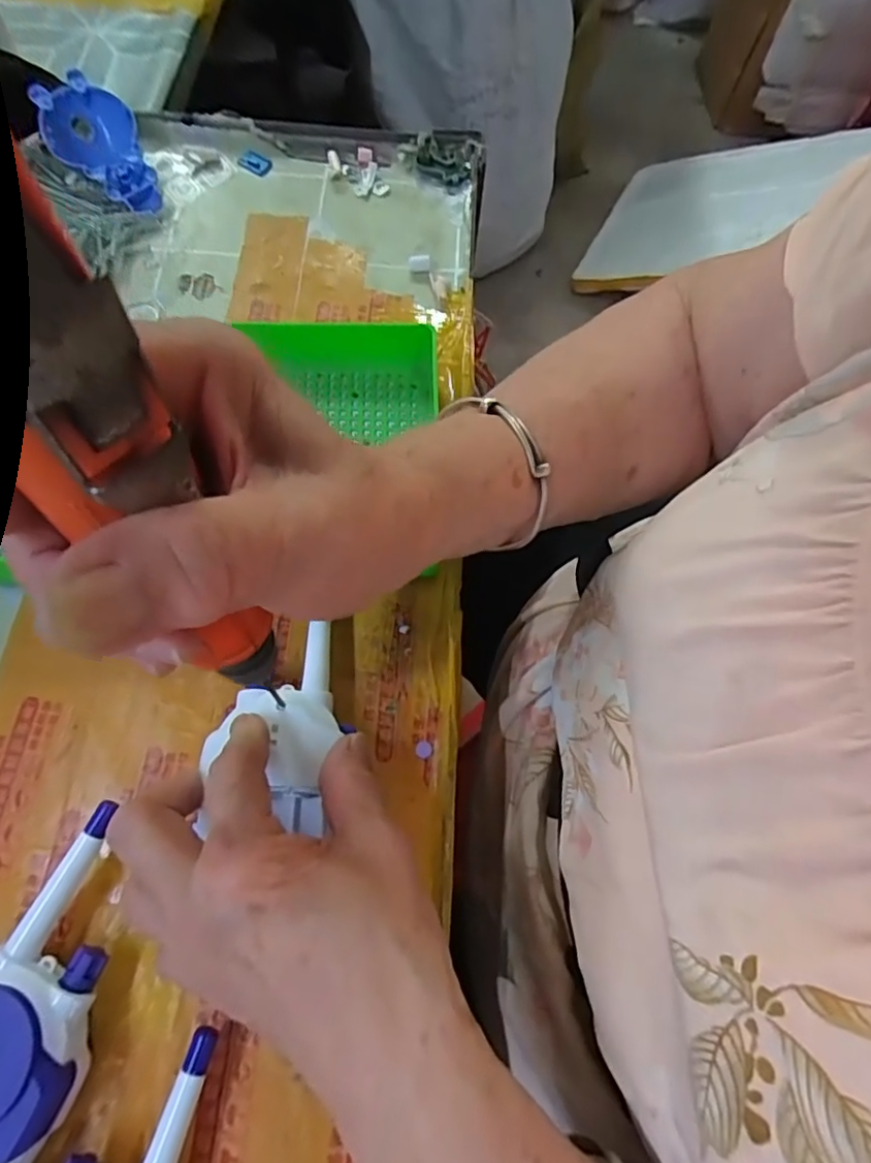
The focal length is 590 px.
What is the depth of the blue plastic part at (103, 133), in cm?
40.7
